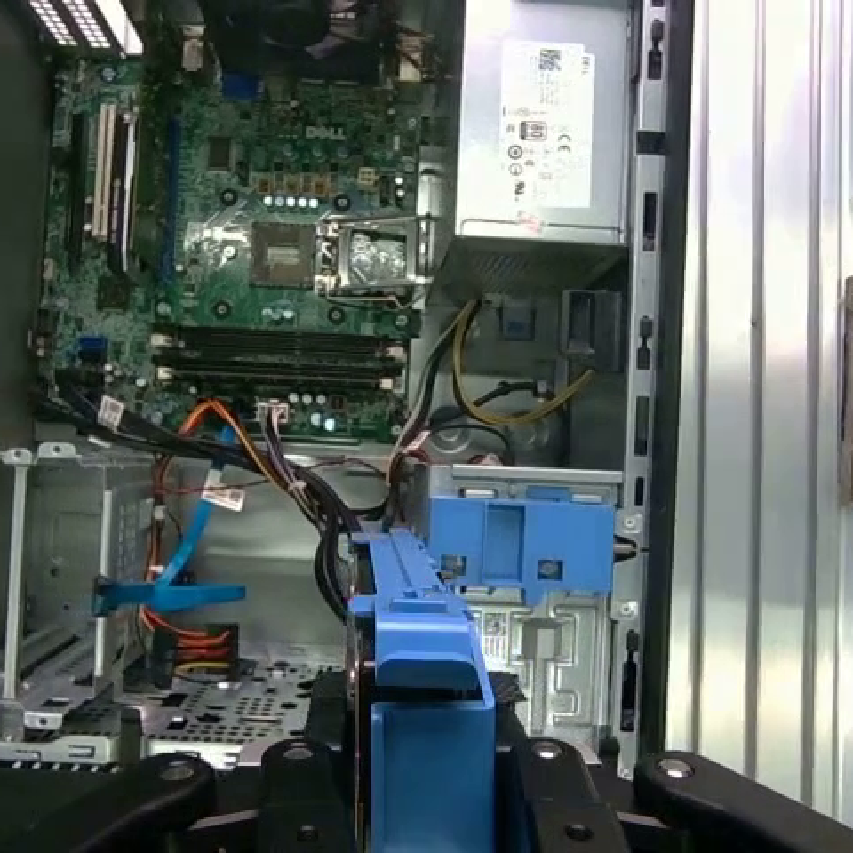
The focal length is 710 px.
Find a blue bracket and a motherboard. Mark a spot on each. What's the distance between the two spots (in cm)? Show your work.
Blue bracket: at (432, 729), depth ≈ 11.9 cm
Motherboard: at (199, 178), depth ≈ 46.3 cm
Offset in the image plane ≈ 24.9 cm
Depth offset = 46.3 - 11.9 = 34.4 cm
Straight-line distance = sqrt(offset in the image plane^2 + depth offset^2) = sqrt(24.9^2 + 34.4^2) = 42.5 cm
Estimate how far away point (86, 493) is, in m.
0.469
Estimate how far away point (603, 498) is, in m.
0.316
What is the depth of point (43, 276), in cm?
45.7
